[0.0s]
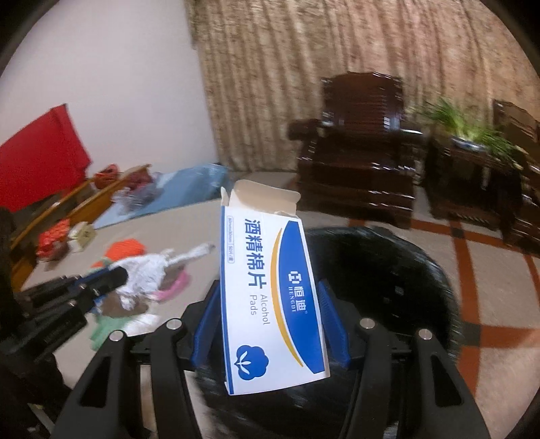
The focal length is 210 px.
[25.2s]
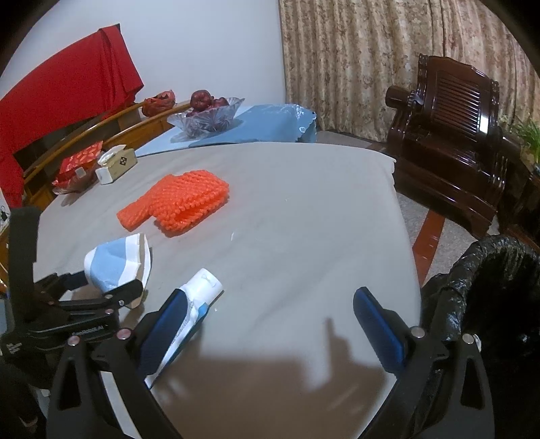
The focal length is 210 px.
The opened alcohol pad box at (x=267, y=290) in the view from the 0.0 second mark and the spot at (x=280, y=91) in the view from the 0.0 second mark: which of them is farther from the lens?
the spot at (x=280, y=91) in the view from the 0.0 second mark
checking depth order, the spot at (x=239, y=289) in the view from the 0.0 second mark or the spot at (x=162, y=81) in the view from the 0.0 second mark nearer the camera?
the spot at (x=239, y=289) in the view from the 0.0 second mark
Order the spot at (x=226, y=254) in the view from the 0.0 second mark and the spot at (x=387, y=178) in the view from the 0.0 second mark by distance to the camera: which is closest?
the spot at (x=226, y=254) in the view from the 0.0 second mark
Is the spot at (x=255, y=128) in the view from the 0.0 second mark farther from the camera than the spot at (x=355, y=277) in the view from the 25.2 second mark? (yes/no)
yes
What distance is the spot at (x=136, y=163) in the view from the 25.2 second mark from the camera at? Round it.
2 ft
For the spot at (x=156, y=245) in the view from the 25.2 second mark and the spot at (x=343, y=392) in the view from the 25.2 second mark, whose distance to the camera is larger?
the spot at (x=156, y=245) in the view from the 25.2 second mark
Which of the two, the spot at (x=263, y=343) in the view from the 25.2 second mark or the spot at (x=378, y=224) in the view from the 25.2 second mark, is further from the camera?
the spot at (x=378, y=224) in the view from the 25.2 second mark
